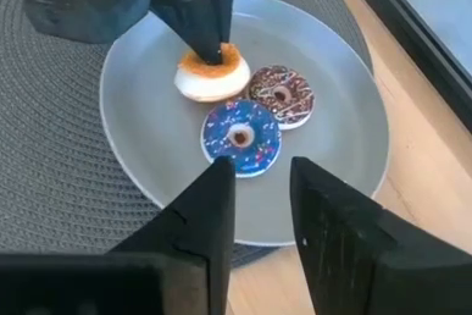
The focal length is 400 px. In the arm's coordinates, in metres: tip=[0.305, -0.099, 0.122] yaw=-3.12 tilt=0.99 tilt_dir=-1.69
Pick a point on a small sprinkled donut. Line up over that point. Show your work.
Small sprinkled donut: pixel (240, 131)
Going straight down, the gripper lands at: (188, 287)
Offset right in the picture ≈ 0.023 m
Offset up in the picture ≈ 0.085 m
Picture right, in the arm's axes = (cos(yaw), sin(yaw)) = (cos(-3.12), sin(-3.12)) = (-1.000, -0.022)
Picture up, in the arm's axes = (-sin(yaw), cos(yaw)) = (0.022, -1.000)
Move = offset right × picture right + offset up × picture up = 0.023 × (-1.000, -0.022) + 0.085 × (0.022, -1.000) = (-0.021, -0.086) m
Goal = tip + move = (0.305, -0.099) + (-0.021, -0.086) = (0.284, -0.185) m
Distance to move = √((-0.021)² + (-0.086)²) = 0.089 m
Already lined up (within 0.02 m)? 0.089 ≥ 0.02, so no
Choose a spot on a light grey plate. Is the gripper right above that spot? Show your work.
Light grey plate: pixel (151, 119)
Going straight down, the gripper lands at: (188, 287)
Offset right in the picture ≈ -0.031 m
Offset up in the picture ≈ 0.099 m
Picture right, in the arm's axes = (cos(yaw), sin(yaw)) = (cos(-3.12), sin(-3.12)) = (-1.000, -0.022)
Picture up, in the arm's axes = (-sin(yaw), cos(yaw)) = (0.022, -1.000)
Move = offset right × picture right + offset up × picture up = -0.031 × (-1.000, -0.022) + 0.099 × (0.022, -1.000) = (0.033, -0.098) m
Goal = tip + move = (0.305, -0.099) + (0.033, -0.098) = (0.338, -0.197) m
Distance to move = √(0.033² + (-0.098)²) = 0.103 m
Lined up (within 0.02 m)? 0.103 ≥ 0.02, so no
